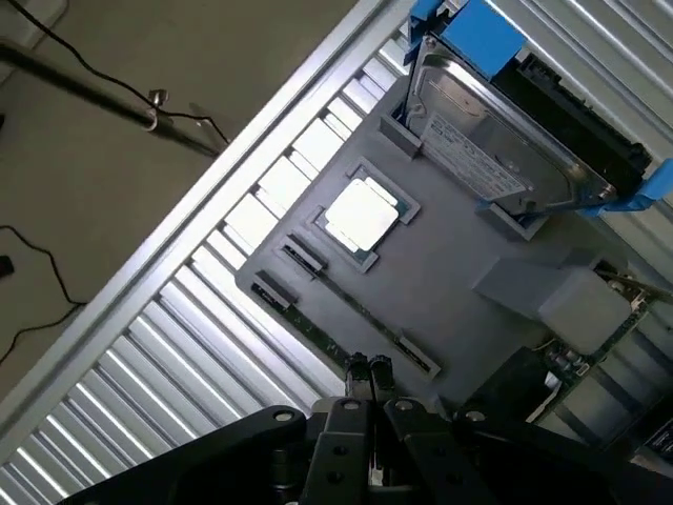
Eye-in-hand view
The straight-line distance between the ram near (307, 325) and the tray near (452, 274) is 4.5in.
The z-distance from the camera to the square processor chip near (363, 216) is 11.6in.
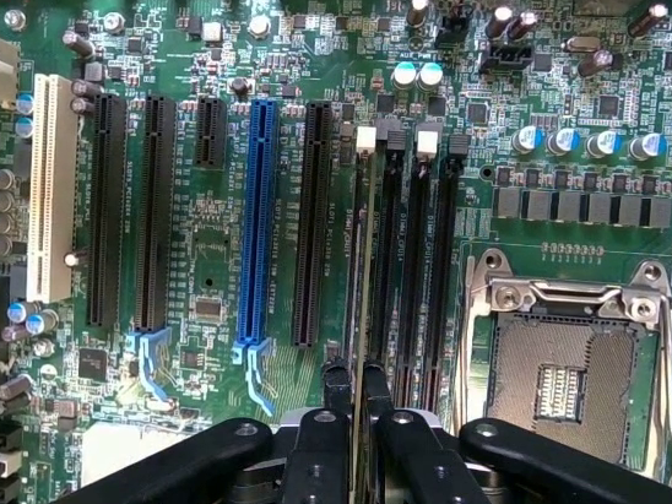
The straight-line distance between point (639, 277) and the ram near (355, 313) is 4.1in.
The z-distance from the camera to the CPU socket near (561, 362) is 7.1in.
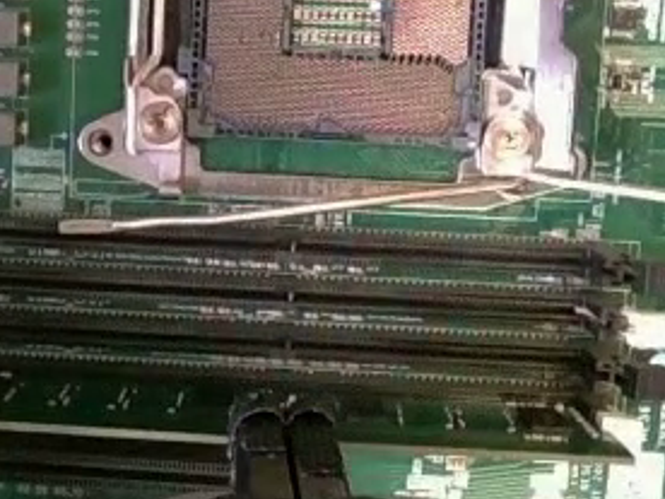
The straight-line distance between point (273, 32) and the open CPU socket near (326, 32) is 0.4in.
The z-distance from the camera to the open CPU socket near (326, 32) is 7.4in.
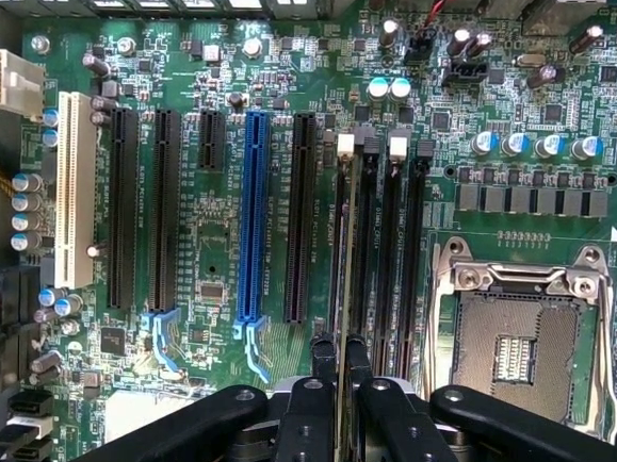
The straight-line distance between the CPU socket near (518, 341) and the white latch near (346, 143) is 4.4in.
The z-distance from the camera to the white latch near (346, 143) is 6.5in.
